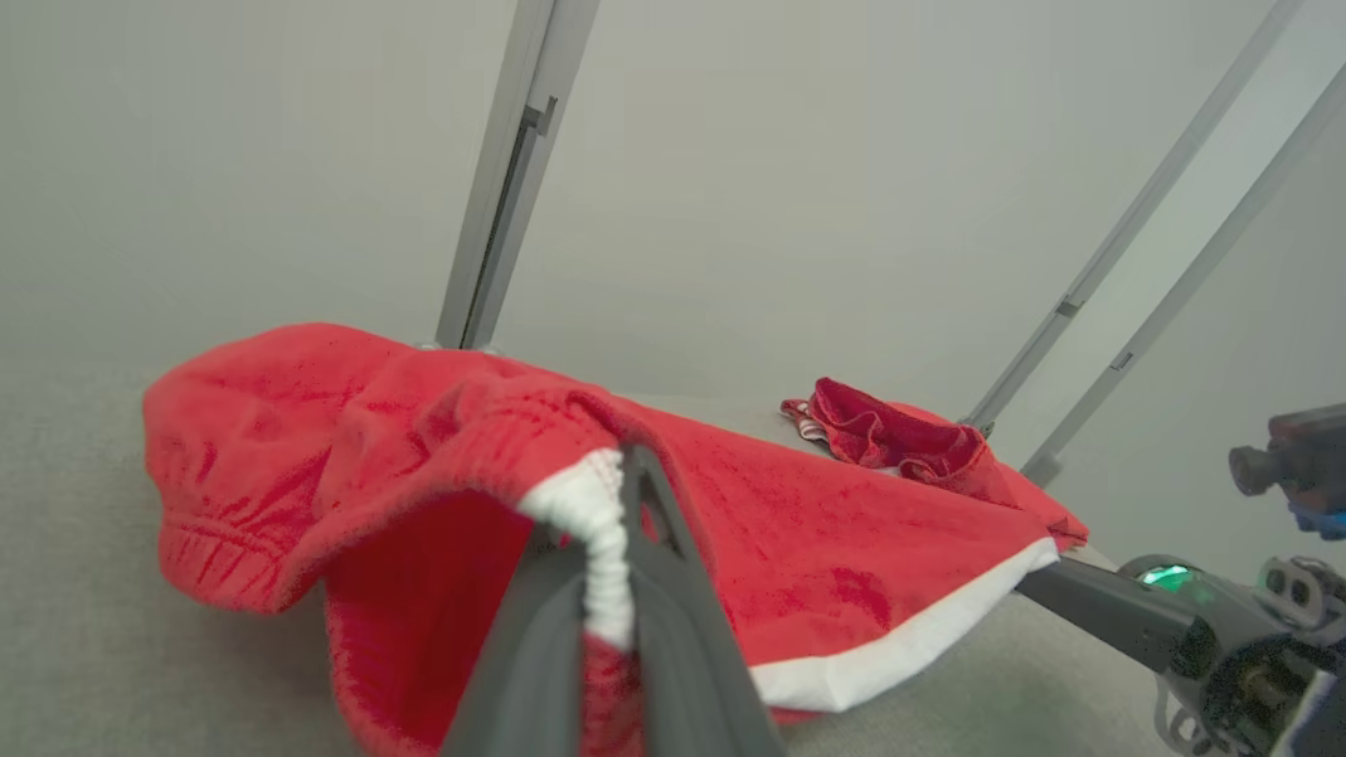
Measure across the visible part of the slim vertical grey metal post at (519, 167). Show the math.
True size ~ 6.2 cm
Edge pixels: (480, 155), (543, 175)
Size in pixels = sqrt((543 - 480)**2 + (175 - 155)**2) = 66 px
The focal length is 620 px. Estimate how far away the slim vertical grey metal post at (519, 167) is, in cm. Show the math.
Depth = focal length * true size / size in pixels = 620 * 6.2 / 66 = 58.2 cm
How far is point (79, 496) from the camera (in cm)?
21.7
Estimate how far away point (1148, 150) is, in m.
0.98
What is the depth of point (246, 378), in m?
0.19
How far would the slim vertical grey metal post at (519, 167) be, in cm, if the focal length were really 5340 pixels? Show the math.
Depth = focal length * true size / size in pixels = 5340 * 6.2 / 66 = 501.6 cm
